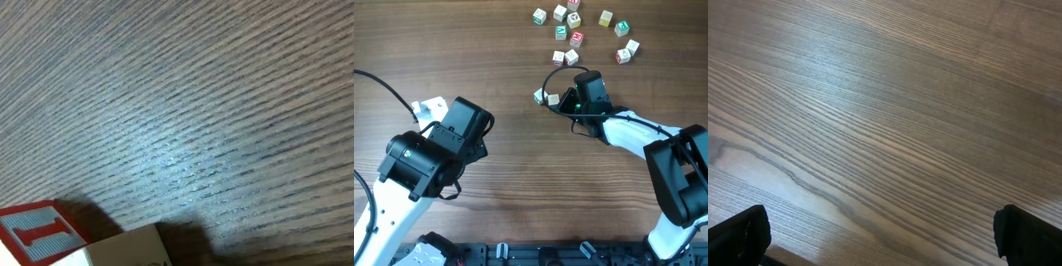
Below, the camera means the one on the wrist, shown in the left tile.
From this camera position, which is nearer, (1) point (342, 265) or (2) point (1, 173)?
(1) point (342, 265)

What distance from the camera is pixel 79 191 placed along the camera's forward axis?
0.138m

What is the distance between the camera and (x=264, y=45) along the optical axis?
9.7cm

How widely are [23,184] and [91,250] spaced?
0.254ft

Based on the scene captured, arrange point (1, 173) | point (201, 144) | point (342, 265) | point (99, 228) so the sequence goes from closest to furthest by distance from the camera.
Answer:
point (342, 265), point (201, 144), point (99, 228), point (1, 173)

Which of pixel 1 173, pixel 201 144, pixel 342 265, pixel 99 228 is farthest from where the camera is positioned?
pixel 1 173

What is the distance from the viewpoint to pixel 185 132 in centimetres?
11.1

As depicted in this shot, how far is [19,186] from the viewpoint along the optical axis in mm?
160

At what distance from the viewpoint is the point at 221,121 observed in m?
0.105

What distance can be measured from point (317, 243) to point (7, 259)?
90mm

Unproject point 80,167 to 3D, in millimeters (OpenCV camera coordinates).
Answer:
(-36, 13, 137)

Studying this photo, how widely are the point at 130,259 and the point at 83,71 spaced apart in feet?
0.228

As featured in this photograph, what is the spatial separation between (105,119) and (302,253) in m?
0.076

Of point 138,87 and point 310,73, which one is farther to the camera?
point 138,87

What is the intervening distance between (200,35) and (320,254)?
0.218 feet

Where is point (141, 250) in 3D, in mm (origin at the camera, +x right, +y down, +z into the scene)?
(-10, 34, 107)

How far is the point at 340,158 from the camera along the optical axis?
0.088m

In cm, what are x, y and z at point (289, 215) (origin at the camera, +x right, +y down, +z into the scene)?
(2.8, 2.1, 9.4)

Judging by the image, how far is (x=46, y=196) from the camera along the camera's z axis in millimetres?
149

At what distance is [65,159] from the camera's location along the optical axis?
14.2 centimetres

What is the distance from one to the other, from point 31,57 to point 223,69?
88mm

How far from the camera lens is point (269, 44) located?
0.097m

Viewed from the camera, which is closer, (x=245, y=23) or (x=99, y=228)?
(x=245, y=23)
